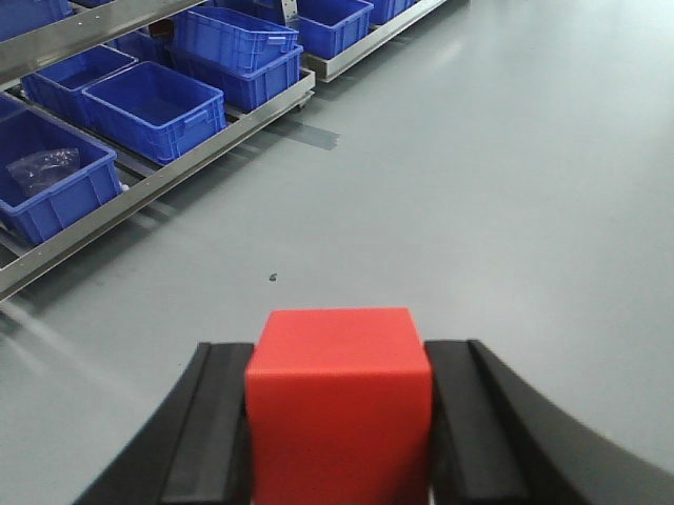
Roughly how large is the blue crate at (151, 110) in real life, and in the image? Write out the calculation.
True size ~ 47.5 cm
Endpoints: (92, 85), (211, 135)
Size in the image = sqrt((211 - 92)**2 + (135 - 85)**2) = 129 px
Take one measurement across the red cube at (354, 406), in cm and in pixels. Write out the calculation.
True size ~ 3.4 cm
Endpoints: (248, 406), (431, 406)
Size in the image = 431 - 248 = 183 px
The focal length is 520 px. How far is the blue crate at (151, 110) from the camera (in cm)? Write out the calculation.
Distance = focal length * true size / size in the image = 520 * 47.5 / 129 = 191.5 cm
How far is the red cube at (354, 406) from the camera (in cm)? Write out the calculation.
Distance = focal length * true size / size in the image = 520 * 3.4 / 183 = 9.7 cm
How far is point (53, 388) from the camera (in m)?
1.368
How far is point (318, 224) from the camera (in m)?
1.802
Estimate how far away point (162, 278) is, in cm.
167.2
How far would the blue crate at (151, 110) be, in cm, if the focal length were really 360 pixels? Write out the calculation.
Distance = focal length * true size / size in the image = 360 * 47.5 / 129 = 132.6 cm
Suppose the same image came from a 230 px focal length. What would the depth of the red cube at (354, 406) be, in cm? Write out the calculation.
Distance = focal length * true size / size in the image = 230 * 3.4 / 183 = 4.3 cm
